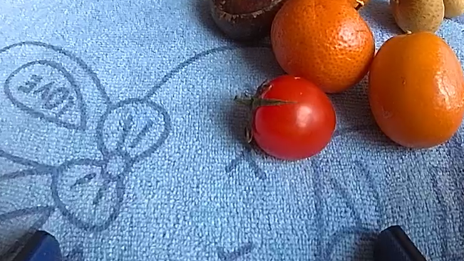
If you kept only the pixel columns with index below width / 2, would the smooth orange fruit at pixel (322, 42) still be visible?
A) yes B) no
B
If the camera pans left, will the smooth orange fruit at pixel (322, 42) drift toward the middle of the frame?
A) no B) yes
A
